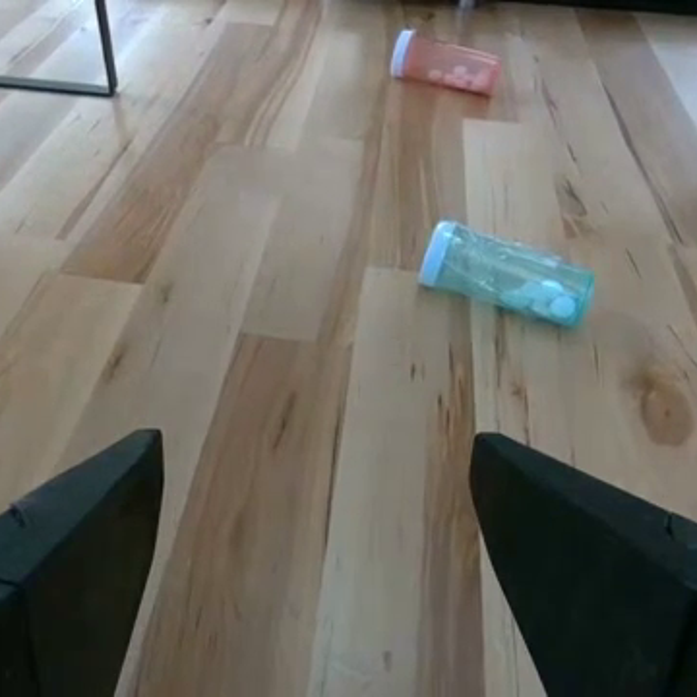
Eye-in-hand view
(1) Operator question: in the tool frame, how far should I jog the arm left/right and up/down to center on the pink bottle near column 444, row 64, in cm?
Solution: 9.2 centimeters right and 9.1 centimeters up.
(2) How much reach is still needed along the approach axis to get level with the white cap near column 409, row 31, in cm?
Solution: 32.6 centimeters.
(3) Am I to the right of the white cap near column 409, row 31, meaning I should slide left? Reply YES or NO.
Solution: NO.
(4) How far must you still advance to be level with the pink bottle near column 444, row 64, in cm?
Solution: 31.9 centimeters.
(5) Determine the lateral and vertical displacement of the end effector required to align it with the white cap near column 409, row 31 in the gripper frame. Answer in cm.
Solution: 7.1 centimeters right and 11.0 centimeters up.
